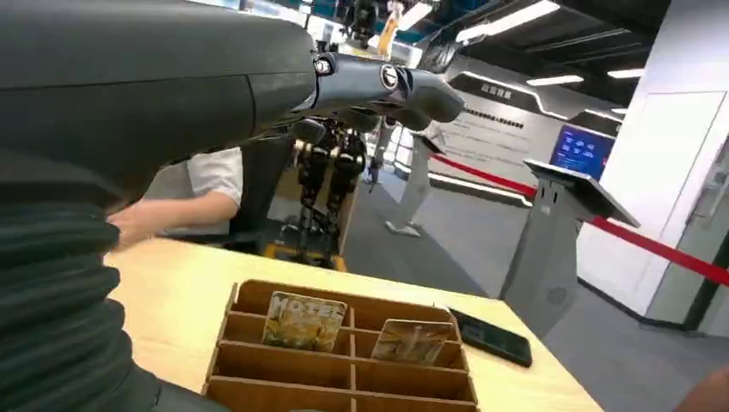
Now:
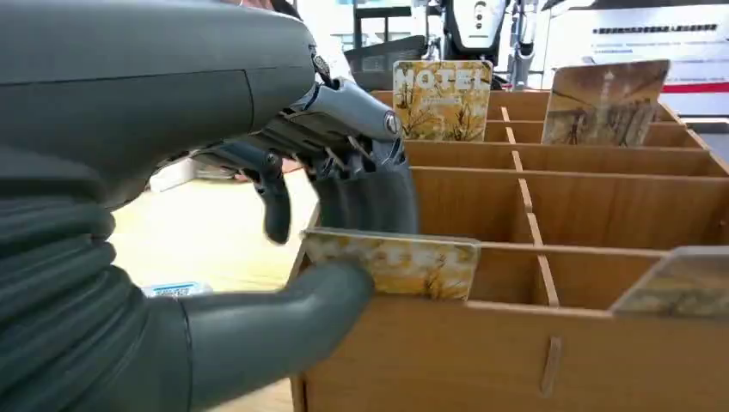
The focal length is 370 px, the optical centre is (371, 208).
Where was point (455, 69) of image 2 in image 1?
[319, 303]
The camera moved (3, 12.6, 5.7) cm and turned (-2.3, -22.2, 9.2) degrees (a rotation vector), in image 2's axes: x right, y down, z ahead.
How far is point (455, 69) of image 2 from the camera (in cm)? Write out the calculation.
Same point in image 1: (319, 303)
Lens distortion: small
Corrected for the turn = (319, 303) rotated by (2.3, 22.2, -9.2) degrees = (479, 285)
Shift in y = 285 - 69 = 216 px
Pixels from centre = 285 - 208 = 77 px
Depth = (focal length * move down - pixels from centre * move ahead) / shift = (370 * 12.6 - 77 * 5.7) / 216 = (4662 - 438.9) / 216 = 4223.1 / 216 = 19.6 cm
